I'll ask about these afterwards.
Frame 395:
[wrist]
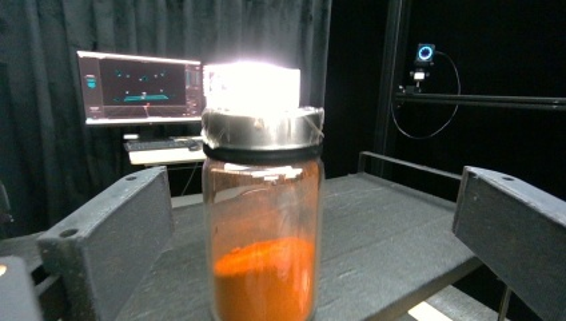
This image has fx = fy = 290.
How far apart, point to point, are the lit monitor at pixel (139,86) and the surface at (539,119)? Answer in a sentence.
I get 5.4 feet.
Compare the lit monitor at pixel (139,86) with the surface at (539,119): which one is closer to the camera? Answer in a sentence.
That's the surface at (539,119).
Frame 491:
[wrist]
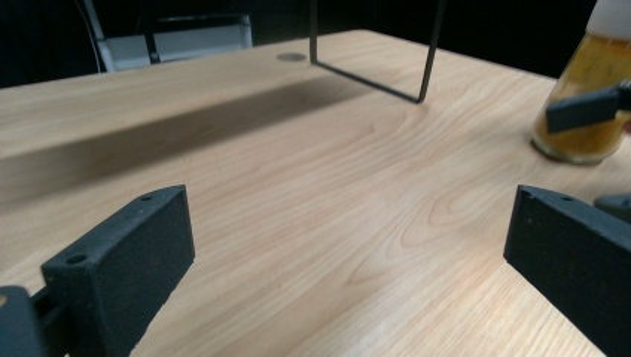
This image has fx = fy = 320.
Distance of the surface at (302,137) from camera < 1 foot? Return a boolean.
True
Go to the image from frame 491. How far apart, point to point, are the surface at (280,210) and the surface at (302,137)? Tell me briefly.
approx 0.2 feet
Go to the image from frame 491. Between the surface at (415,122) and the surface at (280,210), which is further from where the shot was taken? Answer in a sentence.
The surface at (415,122) is the more distant one.
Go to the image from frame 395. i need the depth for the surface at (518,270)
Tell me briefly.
About 0.2 feet.
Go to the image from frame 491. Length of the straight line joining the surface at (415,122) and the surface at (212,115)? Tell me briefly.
Around 0.4 feet.
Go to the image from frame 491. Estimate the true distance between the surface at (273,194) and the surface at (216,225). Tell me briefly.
Roughly 0.1 feet in a straight line.
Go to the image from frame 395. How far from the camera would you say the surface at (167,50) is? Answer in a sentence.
The surface at (167,50) sits about 5.5 feet away.
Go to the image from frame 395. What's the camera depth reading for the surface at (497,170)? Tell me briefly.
Estimated at 3.4 feet.
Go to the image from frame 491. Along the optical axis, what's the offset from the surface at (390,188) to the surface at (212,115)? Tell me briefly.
0.2 feet more distance.
